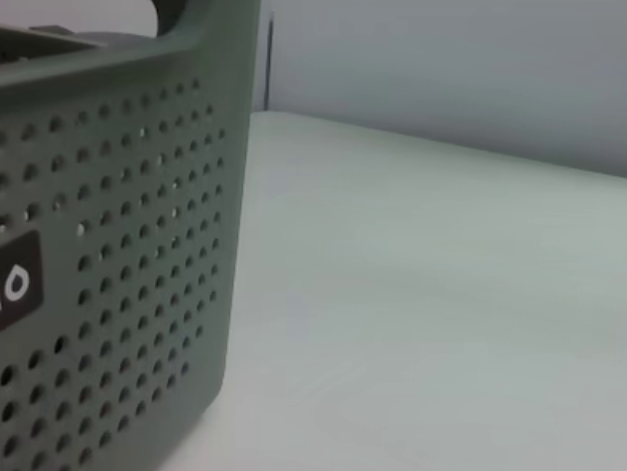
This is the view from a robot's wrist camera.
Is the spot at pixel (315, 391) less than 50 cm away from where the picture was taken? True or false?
True
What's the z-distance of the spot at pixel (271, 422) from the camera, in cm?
39.1 cm
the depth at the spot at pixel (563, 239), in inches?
24.5 in
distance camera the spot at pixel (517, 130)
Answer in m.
0.831 m
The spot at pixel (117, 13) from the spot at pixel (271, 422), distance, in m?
0.415 m
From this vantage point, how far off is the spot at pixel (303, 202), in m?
0.653 m
